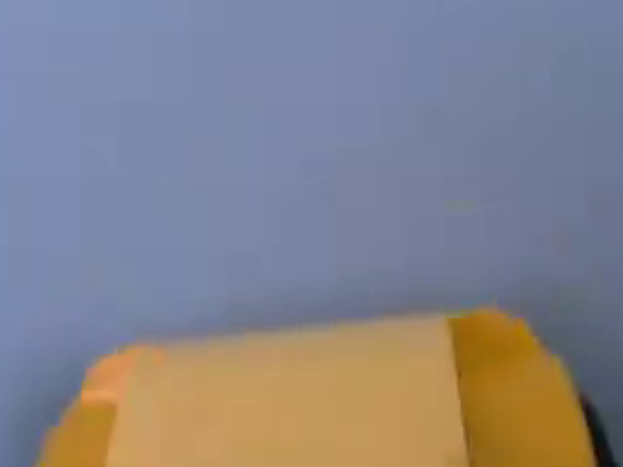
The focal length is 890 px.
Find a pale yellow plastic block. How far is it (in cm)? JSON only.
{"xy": [281, 423], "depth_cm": 8.4}
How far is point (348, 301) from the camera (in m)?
0.12
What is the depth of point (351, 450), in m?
0.08
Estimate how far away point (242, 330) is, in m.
0.12
